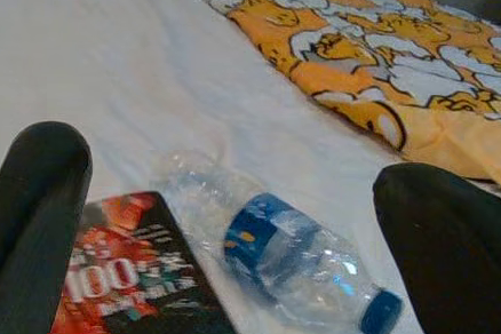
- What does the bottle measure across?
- 0.058 metres
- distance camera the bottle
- 0.320 metres
